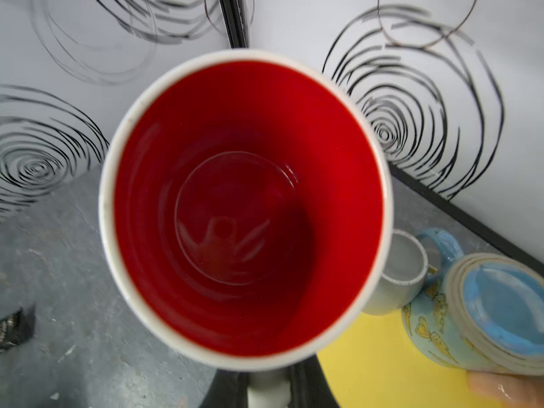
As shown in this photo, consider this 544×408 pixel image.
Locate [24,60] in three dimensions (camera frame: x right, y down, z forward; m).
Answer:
(-0.441, -0.241, 0.396)

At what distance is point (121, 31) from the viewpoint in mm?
451

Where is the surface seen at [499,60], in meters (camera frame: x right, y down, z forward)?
(0.249, -0.147, 0.254)

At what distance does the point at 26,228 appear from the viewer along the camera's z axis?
437 mm

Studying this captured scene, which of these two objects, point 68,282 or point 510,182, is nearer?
point 510,182

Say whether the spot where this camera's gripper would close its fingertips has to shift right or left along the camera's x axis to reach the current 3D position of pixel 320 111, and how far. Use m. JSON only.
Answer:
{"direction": "right", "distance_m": 0.020}

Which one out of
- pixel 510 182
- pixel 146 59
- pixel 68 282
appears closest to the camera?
pixel 510 182

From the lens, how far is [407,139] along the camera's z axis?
389mm

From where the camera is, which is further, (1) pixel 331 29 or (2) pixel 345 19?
(1) pixel 331 29

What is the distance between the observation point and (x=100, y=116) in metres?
0.51

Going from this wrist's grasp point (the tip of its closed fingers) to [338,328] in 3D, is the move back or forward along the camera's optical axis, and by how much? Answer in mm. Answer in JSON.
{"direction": "back", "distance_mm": 32}

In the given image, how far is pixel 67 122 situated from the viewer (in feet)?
1.59

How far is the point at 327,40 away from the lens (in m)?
0.42

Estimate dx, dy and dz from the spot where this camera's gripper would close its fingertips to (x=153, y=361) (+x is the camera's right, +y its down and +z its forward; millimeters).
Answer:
(-154, 144, 203)

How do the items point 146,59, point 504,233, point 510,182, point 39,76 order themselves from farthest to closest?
point 146,59 > point 39,76 > point 504,233 > point 510,182

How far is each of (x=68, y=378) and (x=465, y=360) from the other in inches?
18.09

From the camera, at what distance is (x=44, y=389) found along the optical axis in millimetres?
296

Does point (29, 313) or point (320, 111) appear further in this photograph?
point (29, 313)

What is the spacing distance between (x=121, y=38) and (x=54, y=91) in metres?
0.17

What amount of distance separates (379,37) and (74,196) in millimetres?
621

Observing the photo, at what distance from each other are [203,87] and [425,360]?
1.117 feet

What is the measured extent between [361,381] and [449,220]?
24.5 cm

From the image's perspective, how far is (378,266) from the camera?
0.07 metres

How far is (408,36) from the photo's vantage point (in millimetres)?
311

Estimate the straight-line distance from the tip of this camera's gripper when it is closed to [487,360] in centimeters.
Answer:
19.8

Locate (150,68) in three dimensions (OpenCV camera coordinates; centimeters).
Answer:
(-28.1, -29.3, 51.9)

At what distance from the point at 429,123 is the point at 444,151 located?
0.152ft
